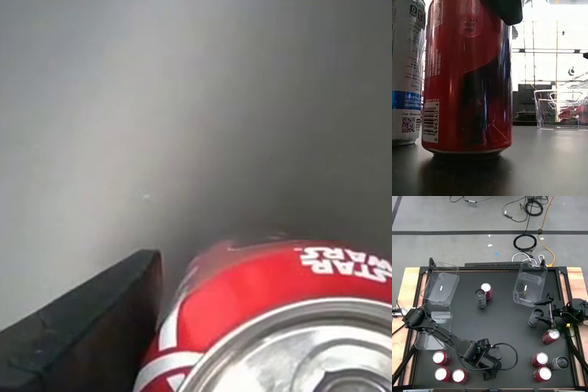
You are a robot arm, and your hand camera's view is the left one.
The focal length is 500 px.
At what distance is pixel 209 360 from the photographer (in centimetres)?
7.1

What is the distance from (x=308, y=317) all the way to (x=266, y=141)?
12.9 centimetres

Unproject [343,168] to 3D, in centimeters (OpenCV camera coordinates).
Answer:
(5.8, -1.1, 19.1)

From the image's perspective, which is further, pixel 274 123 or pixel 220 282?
pixel 274 123

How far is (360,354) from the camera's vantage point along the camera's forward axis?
7.1 cm

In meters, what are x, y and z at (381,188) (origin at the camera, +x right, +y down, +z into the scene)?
(0.074, -0.003, 0.190)

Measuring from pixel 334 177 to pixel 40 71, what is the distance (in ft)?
0.397

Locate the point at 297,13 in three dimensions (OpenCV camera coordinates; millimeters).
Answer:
(41, -73, 195)

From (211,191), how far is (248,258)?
11.1cm

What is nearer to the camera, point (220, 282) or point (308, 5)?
point (220, 282)

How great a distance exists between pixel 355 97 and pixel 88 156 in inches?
4.22

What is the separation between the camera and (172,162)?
19.5 centimetres

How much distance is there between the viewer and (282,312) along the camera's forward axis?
7.1 centimetres

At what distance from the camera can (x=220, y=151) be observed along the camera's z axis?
0.194 metres

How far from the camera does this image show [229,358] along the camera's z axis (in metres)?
0.072

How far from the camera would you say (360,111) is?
192mm

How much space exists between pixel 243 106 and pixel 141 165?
0.045 m

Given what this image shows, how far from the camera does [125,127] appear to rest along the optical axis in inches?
7.74

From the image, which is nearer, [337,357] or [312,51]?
[337,357]

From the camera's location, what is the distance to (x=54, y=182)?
7.77 inches
